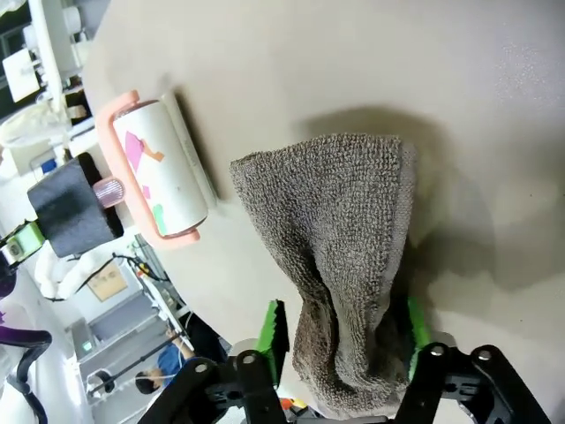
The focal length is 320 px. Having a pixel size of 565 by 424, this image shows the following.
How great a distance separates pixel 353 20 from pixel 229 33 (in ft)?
0.276

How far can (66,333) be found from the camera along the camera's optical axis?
4355 mm

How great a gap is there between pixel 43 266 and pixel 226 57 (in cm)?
197.9

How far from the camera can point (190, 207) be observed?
0.248 meters

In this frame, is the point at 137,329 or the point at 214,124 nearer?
the point at 214,124

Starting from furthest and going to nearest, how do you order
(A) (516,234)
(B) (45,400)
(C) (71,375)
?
(C) (71,375)
(B) (45,400)
(A) (516,234)

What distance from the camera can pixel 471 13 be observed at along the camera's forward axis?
0.232ft

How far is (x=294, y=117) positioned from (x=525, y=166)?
110mm

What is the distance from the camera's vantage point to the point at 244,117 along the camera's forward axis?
0.190m

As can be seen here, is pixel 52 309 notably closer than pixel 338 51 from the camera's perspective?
No

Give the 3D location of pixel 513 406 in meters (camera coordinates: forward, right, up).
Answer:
(0.058, 0.063, -0.049)

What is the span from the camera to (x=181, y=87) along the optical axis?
23.1cm

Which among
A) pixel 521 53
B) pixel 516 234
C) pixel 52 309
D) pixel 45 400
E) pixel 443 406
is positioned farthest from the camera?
pixel 52 309

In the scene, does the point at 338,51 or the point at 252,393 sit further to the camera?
the point at 338,51

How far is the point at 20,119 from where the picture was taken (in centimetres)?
149.7

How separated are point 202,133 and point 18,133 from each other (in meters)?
2.074

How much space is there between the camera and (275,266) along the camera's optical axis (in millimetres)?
256

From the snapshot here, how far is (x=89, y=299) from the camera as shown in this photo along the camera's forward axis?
4445mm

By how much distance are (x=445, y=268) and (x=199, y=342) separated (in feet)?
7.665

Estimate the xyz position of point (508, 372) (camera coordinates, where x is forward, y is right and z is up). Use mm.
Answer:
(71, 69, -45)

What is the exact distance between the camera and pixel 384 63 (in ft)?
0.345

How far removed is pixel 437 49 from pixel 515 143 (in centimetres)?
4.0

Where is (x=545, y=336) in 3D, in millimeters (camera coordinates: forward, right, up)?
(97, 115, -49)
